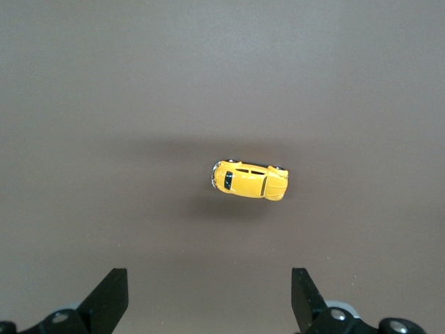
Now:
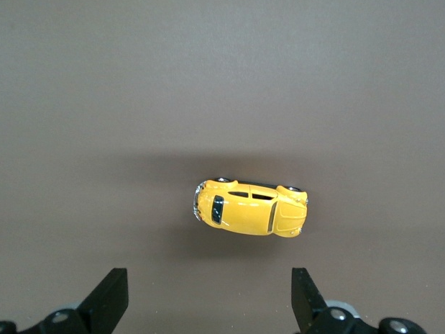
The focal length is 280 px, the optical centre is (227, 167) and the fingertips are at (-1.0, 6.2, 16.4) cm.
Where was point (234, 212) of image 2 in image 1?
[239, 182]
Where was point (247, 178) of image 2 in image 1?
[248, 160]
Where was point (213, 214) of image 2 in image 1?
[225, 184]
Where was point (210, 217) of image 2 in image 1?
[223, 185]
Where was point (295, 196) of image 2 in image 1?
[279, 173]
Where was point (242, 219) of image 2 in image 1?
[244, 187]
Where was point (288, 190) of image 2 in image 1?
[275, 169]
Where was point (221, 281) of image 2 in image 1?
[227, 230]
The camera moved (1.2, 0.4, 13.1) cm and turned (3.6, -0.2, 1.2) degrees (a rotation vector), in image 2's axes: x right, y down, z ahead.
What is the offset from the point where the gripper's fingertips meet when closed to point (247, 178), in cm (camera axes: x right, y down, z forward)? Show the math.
Same point in image 1: (248, 160)
Lens distortion: small
Corrected for the turn = (248, 160) rotated by (-3.6, 0.2, -1.2) degrees = (249, 177)
Disparity in x = 249 - 247 = 2 px, too small to triangulate
Depth by eye ≈ 27.7 cm
Right of the camera = (x - centre x) · depth / focal length = (247 - 227) · 27.7 / 280 = 2.0 cm
Down from the camera = (y - centre y) · depth / focal length = (178 - 167) · 27.7 / 280 = 1.1 cm
From the fingertips = (right, down, depth) - fingertips = (2.0, 1.1, 27.7) - (-1.0, 6.2, 16.4) = (3.0, -5.1, 11.3) cm
If I closed now, would that point be between the fingertips? no
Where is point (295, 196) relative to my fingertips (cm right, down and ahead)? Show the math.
Same point in image 1: (279, 173)
Lens distortion: small, but there's too little parallax to triangulate reliably
Depth by eye ≈ 26.2 cm
Right of the camera = (x - centre x) · depth / focal length = (295 - 227) · 26.2 / 280 = 6.4 cm
Down from the camera = (y - centre y) · depth / focal length = (196 - 167) · 26.2 / 280 = 2.7 cm
From the fingertips = (right, down, depth) - fingertips = (6.4, 2.7, 26.2) - (-1.0, 6.2, 16.4) = (7.4, -3.5, 9.8) cm
If I closed now, would that point be between the fingertips? no
